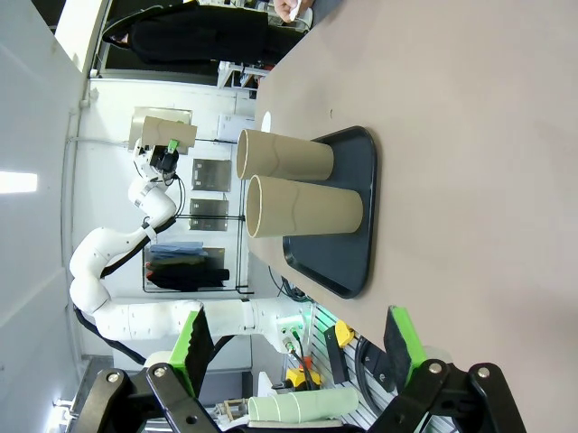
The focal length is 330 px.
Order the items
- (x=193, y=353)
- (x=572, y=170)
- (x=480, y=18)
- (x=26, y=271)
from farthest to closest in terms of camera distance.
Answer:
(x=26, y=271) > (x=480, y=18) > (x=572, y=170) > (x=193, y=353)

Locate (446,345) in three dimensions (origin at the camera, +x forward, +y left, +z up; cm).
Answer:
(31.0, -16.8, -13.1)

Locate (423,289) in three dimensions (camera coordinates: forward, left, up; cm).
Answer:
(35.3, -15.2, -7.5)

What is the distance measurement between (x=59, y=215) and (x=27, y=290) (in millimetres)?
1182

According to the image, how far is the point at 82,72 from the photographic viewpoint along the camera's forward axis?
10.885 ft

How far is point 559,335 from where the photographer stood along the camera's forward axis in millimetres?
189

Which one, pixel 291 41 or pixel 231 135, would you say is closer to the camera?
pixel 291 41

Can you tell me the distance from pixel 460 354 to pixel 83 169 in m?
4.533

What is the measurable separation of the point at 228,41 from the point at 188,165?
2.267 m

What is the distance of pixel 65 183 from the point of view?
3.397 metres

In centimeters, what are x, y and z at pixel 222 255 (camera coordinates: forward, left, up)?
(420.7, 89.4, -41.4)

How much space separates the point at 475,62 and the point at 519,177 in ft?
0.433

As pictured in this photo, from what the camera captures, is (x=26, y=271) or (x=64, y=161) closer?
(x=26, y=271)

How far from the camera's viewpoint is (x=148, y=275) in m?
3.821

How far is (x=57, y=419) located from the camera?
2.659m

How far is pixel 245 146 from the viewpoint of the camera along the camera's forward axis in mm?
531

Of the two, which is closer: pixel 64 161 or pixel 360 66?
pixel 360 66

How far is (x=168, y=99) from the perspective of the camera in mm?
3969

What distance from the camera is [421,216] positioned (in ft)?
1.187

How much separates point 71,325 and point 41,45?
11.559 feet

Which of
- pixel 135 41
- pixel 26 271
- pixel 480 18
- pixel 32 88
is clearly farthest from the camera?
pixel 26 271

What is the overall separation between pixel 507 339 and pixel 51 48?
3748 millimetres

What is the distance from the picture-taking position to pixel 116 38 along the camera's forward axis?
196.8cm
